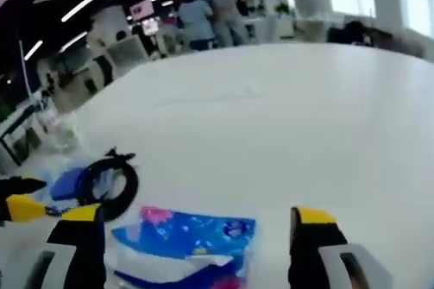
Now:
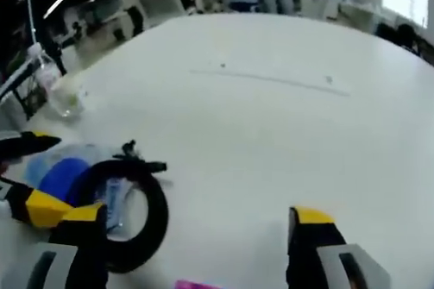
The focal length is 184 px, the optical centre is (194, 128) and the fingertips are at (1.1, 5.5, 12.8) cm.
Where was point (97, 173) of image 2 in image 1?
[93, 169]
